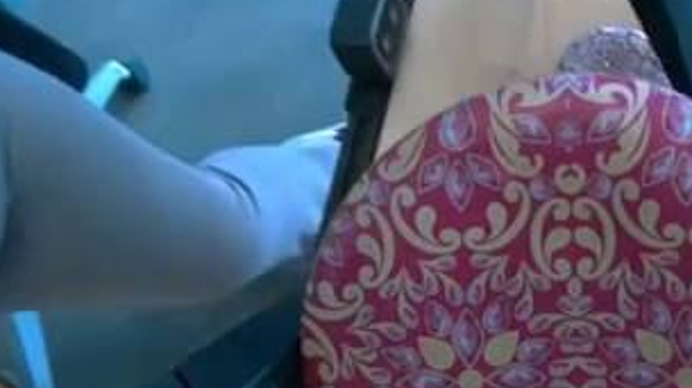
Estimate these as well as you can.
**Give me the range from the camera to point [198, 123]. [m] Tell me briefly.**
The depth is 1.44 m.

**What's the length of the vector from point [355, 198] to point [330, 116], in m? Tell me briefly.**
About 1.30 m apart.

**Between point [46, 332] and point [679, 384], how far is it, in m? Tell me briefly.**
1.43 m

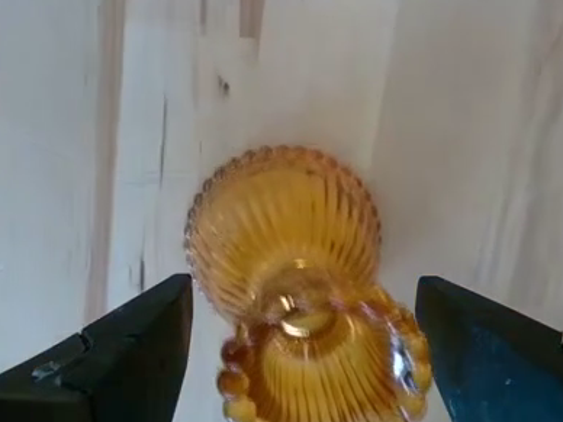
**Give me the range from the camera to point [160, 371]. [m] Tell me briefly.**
The depth is 0.08 m.

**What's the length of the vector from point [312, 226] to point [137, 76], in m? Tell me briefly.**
About 0.08 m apart.

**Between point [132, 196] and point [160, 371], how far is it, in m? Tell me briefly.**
0.09 m

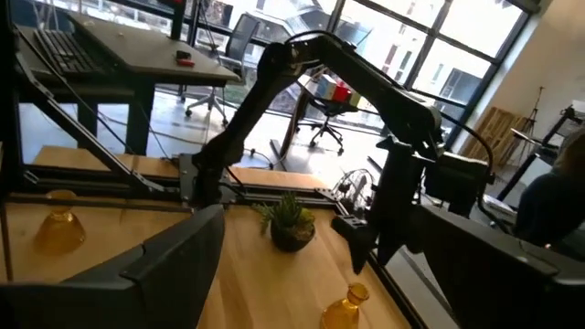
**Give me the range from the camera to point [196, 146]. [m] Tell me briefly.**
The depth is 2.74 m.

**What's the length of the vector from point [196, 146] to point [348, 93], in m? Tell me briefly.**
About 1.46 m apart.

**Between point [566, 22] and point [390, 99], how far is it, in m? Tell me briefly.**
5.90 m

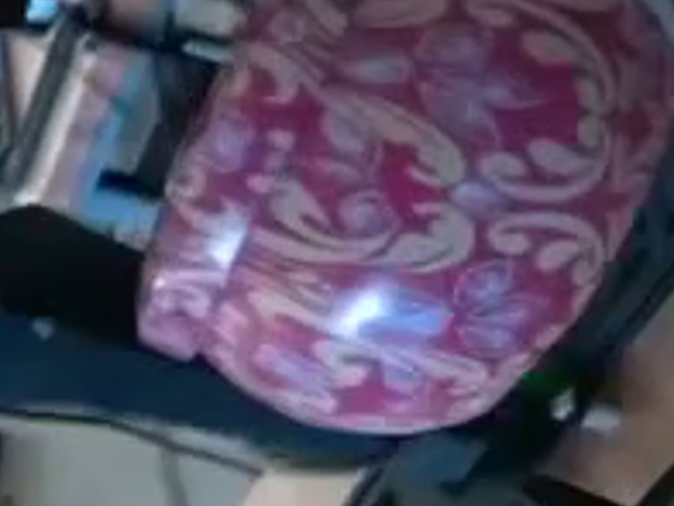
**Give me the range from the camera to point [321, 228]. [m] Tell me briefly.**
The depth is 0.12 m.

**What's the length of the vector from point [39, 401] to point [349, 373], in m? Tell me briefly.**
About 0.06 m apart.

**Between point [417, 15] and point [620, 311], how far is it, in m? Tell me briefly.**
0.44 m

